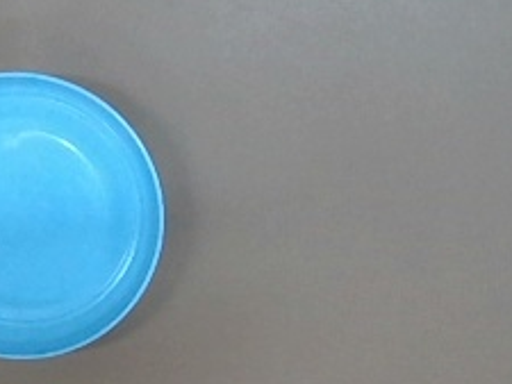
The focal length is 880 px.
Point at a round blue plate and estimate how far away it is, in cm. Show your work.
Position in the image: (17, 214)
Opposite edges: (19, 73), (19, 357)
Span in pixels = 357 - 73 = 284 px
Actual span ≈ 19.7 cm
Distance from the camera = focal length · actual span / span in pixels = 880 · 19.7 / 284 = 61.0 cm
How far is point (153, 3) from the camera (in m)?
0.601
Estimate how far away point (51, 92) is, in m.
0.602
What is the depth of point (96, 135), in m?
0.609
